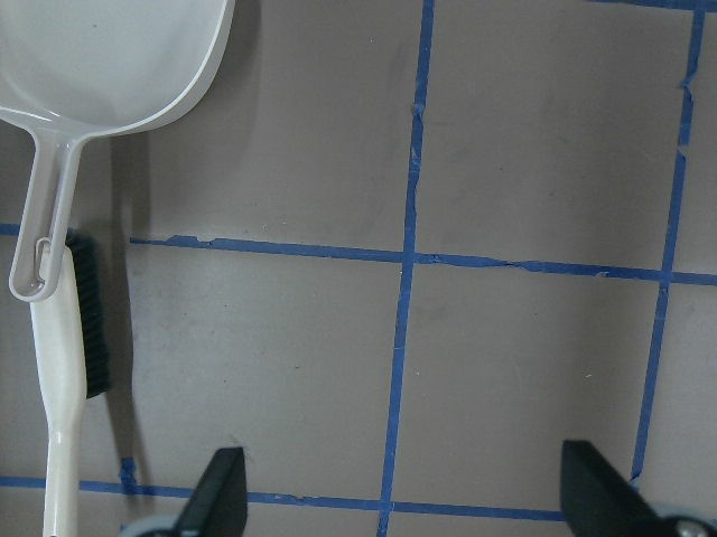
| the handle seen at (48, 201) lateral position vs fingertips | left by 25 centimeters |
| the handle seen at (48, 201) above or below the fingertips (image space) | above |
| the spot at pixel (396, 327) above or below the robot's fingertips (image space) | above |
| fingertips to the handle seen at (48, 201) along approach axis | 24 centimeters |
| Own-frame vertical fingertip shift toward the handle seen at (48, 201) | up |
